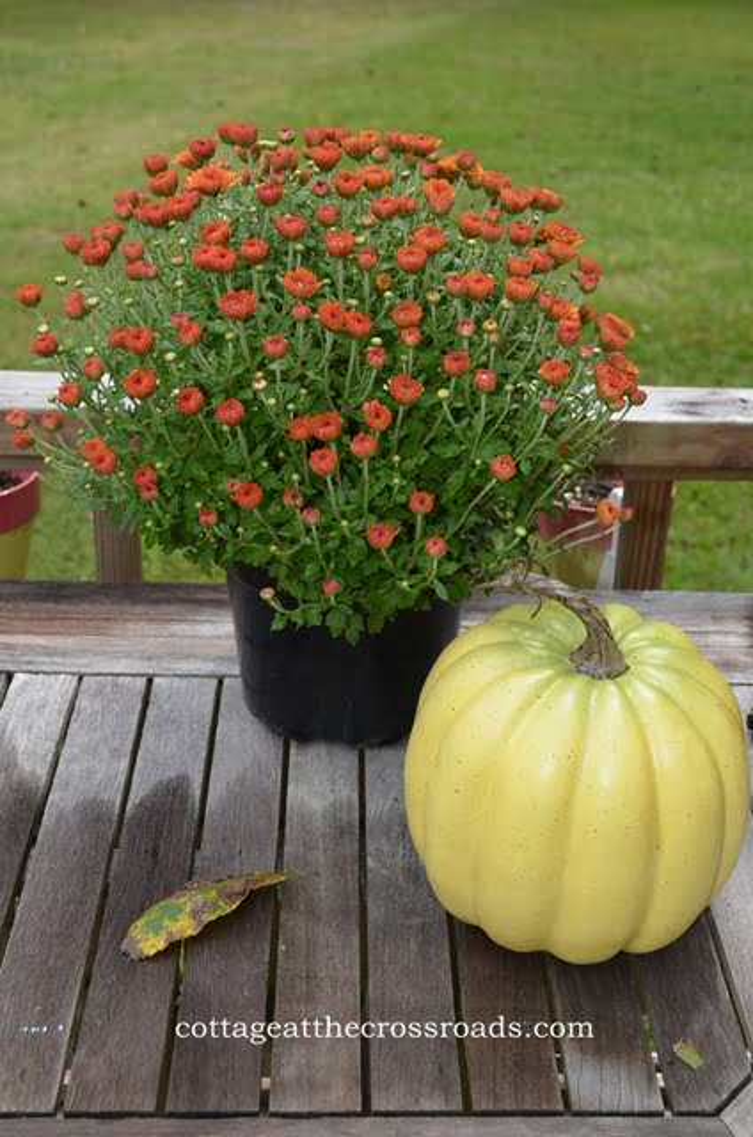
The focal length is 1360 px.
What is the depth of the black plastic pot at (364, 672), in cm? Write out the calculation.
Opposite edges: (234, 630), (458, 630)
Real size ≈ 29.0 cm
Size in the image = 458 - 234 = 224 px
Depth = focal length * real size / size in the image = 1360 * 29.0 / 224 = 176.1 cm
